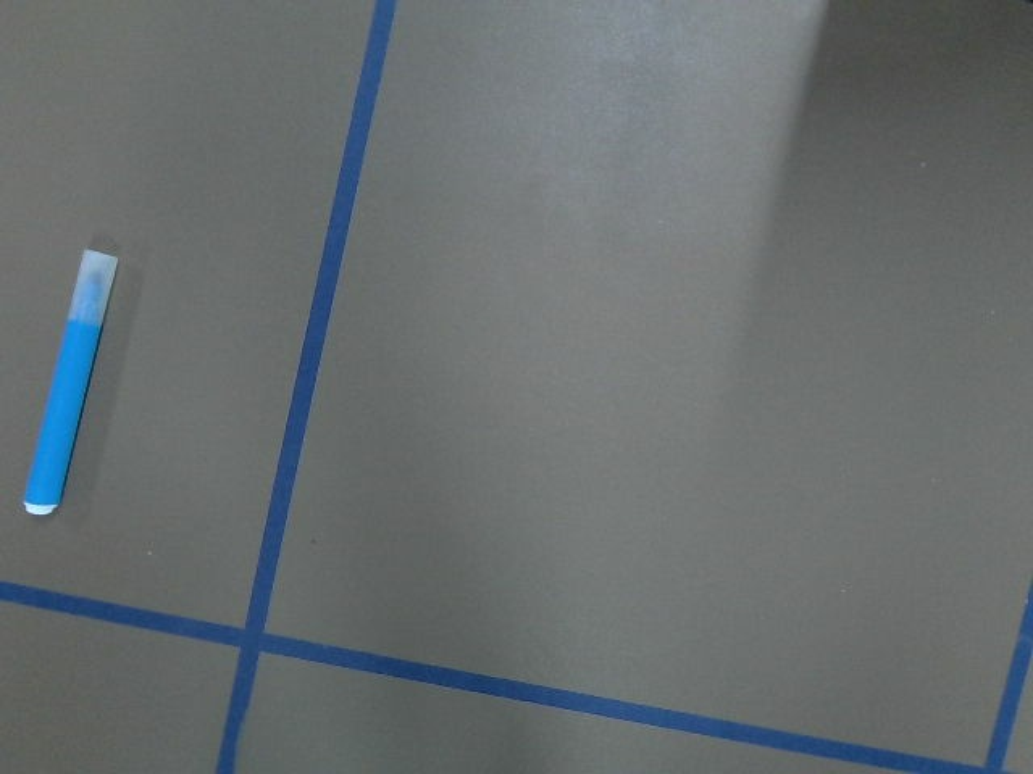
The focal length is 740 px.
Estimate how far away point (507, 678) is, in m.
0.388
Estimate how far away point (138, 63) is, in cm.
36.7
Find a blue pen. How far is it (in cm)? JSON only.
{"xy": [70, 389], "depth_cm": 36.4}
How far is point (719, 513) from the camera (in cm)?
38.7
